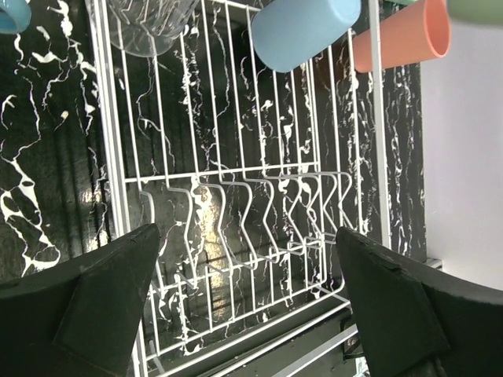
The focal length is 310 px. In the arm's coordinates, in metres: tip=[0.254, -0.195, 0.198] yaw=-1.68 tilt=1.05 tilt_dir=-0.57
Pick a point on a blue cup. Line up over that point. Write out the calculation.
Blue cup: at (292, 31)
Going straight down, the gripper lands at: (130, 212)
Gap right in the image ≈ 0.132 m
Gap up in the image ≈ 0.190 m
Image right, in the arm's axes = (cos(yaw), sin(yaw)) = (cos(-1.68), sin(-1.68)) = (-0.109, -0.994)
Image up, in the arm's axes = (-sin(yaw), cos(yaw)) = (0.994, -0.109)
Move = gap right × image right + gap up × image up = 0.132 × (-0.109, -0.994) + 0.190 × (0.994, -0.109) = (0.174, -0.152) m
Target = tip + move = (0.254, -0.195) + (0.174, -0.152) = (0.428, -0.347) m
Length of the move = √(0.174² + (-0.152)²) = 0.231 m
Lined up before the move (within 0.02 m)? 0.231 ≥ 0.02, so no
